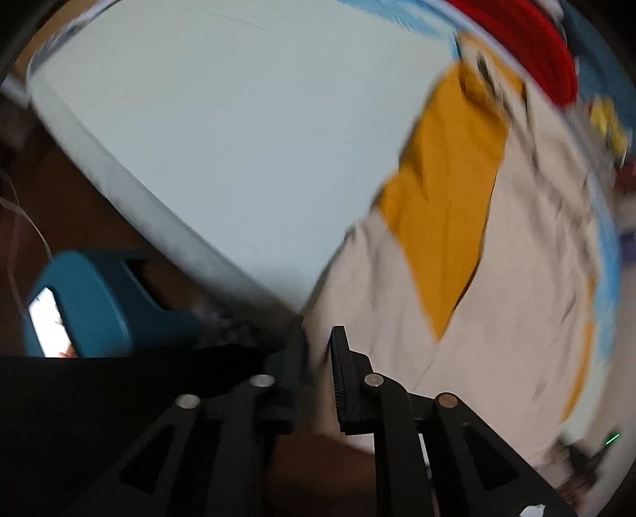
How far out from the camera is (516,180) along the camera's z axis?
0.207 m

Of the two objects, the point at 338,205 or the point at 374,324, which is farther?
the point at 338,205

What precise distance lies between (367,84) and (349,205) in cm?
14.7

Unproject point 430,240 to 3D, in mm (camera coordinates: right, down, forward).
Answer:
(80, -21, 159)

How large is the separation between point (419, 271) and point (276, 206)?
106 millimetres

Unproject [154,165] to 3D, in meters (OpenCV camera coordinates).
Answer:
(-0.122, -0.079, 0.142)

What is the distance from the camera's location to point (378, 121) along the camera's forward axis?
19.1 cm

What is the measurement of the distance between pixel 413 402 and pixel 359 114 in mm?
220

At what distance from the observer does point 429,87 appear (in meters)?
0.218

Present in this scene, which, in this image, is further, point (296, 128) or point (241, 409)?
point (296, 128)

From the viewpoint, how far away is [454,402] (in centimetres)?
5.8

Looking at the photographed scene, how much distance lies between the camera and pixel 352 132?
0.183 meters

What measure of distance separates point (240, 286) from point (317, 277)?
51mm

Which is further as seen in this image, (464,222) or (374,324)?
(464,222)

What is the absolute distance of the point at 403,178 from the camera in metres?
0.162

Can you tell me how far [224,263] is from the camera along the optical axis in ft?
0.494

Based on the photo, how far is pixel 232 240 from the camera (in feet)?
0.502

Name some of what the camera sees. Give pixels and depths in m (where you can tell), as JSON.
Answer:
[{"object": "large beige garment", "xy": [497, 286], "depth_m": 0.190}, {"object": "teal stool", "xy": [99, 302]}, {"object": "pale bed sheet", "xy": [222, 130], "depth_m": 0.157}]
